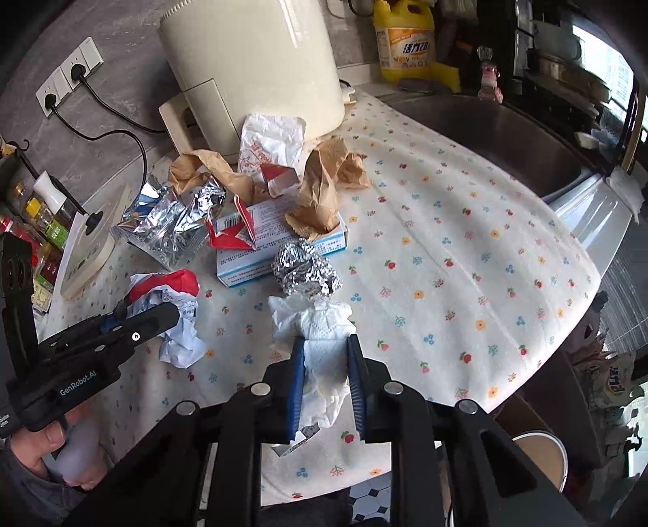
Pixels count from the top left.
- How far away from the viewer does the blue-and-white box at 259,259 sit, in inches? Leave out the unit.
= 7.1
- More than 10 inches between the camera and the flowered cloth at 445,243?
= no
- Tell me by how much the steel sink at 486,134 is farther from the camera than the white printed paper at 269,142. I need it in inches. Leave out the unit.
= 6.0
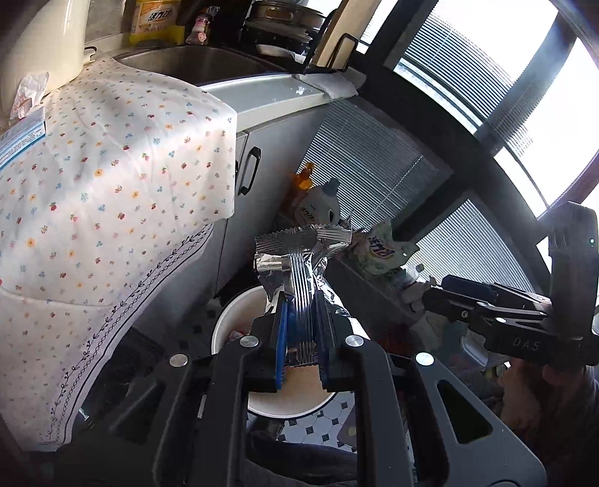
- How far away from the viewer does the foil wrapper at 299,270 sit, in inches? Leave out the unit.
= 4.8
- More than 20 inches between the camera and the spot at pixel 185,216?
= no
- Tell me by how much the spot at pixel 444,80 is farther from the camera than the spot at pixel 330,310. I need it in inches. Leave out the unit.
= 13.2
